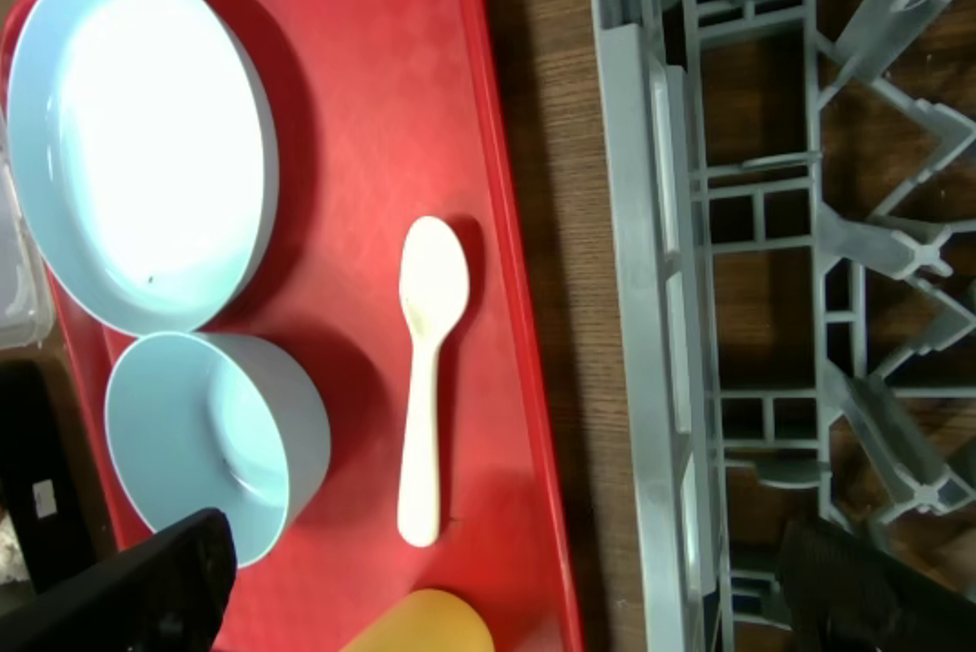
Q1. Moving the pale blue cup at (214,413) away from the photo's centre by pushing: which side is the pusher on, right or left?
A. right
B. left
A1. A. right

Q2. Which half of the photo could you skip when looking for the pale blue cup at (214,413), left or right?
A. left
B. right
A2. B. right

